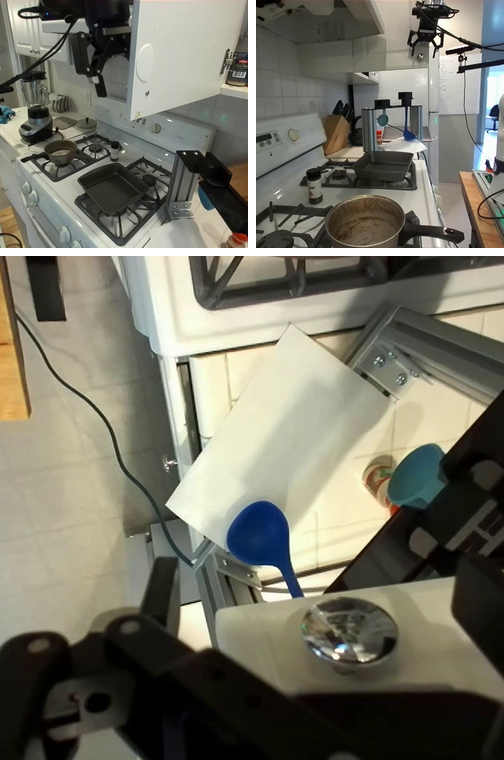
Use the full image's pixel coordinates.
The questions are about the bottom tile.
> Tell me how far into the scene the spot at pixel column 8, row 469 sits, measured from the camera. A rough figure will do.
61 in
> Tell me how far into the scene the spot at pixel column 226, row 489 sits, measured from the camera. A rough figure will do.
26 in
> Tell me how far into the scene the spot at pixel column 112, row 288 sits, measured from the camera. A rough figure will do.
54 in
